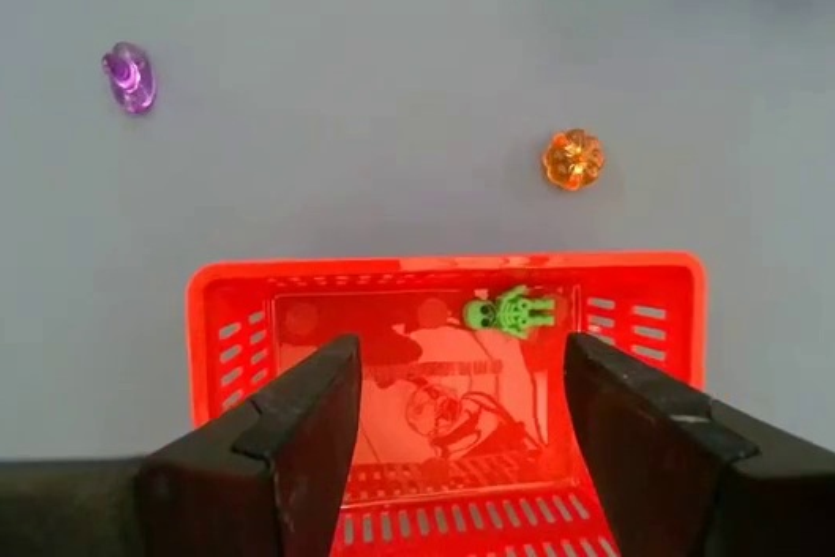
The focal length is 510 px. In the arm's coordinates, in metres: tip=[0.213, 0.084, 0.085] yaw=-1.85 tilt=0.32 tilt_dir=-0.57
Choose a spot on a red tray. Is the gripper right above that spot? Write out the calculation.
Red tray: pixel (445, 376)
Where the gripper would land: (425, 305)
Error right in the picture ≈ 0.008 m
Error up in the picture ≈ -0.029 m
Picture right, in the arm's axes = (cos(yaw), sin(yaw)) = (cos(-1.85), sin(-1.85)) = (-0.276, -0.961)
Picture up, in the arm's axes = (-sin(yaw), cos(yaw)) = (0.961, -0.276)
Move = error right × picture right + error up × picture up = 0.008 × (-0.276, -0.961) + (-0.029) × (0.961, -0.276) = (-0.030, 0.000) m
Target = tip + move = (0.213, 0.084) + (-0.030, 0.000) = (0.183, 0.084) m
Distance to move = √((-0.030)² + 0.000²) = 0.030 m
Lined up (within 0.02 m)? 0.030 ≥ 0.02, so no
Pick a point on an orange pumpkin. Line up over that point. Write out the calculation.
Orange pumpkin: pixel (575, 157)
Where the gripper would land: (425, 305)
Error right in the picture ≈ 0.059 m
Error up in the picture ≈ 0.059 m
Picture right, in the arm's axes = (cos(yaw), sin(yaw)) = (cos(-1.85), sin(-1.85)) = (-0.276, -0.961)
Picture up, in the arm's axes = (-sin(yaw), cos(yaw)) = (0.961, -0.276)
Move = error right × picture right + error up × picture up = 0.059 × (-0.276, -0.961) + 0.059 × (0.961, -0.276) = (0.040, -0.073) m
Target = tip + move = (0.213, 0.084) + (0.040, -0.073) = (0.253, 0.011) m
Distance to move = √(0.040² + (-0.073)²) = 0.083 m
Already lined up (within 0.02 m)? 0.083 ≥ 0.02, so no
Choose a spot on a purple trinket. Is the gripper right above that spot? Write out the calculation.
Purple trinket: pixel (128, 79)
Where the gripper would land: (425, 305)
Error right in the picture ≈ -0.106 m
Error up in the picture ≈ 0.082 m
Picture right, in the arm's axes = (cos(yaw), sin(yaw)) = (cos(-1.85), sin(-1.85)) = (-0.276, -0.961)
Picture up, in the arm's axes = (-sin(yaw), cos(yaw)) = (0.961, -0.276)
Move = error right × picture right + error up × picture up = -0.106 × (-0.276, -0.961) + 0.082 × (0.961, -0.276) = (0.108, 0.079) m
Target = tip + move = (0.213, 0.084) + (0.108, 0.079) = (0.321, 0.163) m
Distance to move = √(0.108² + 0.079²) = 0.134 m
Lined up (within 0.02 m)? 0.134 ≥ 0.02, so no
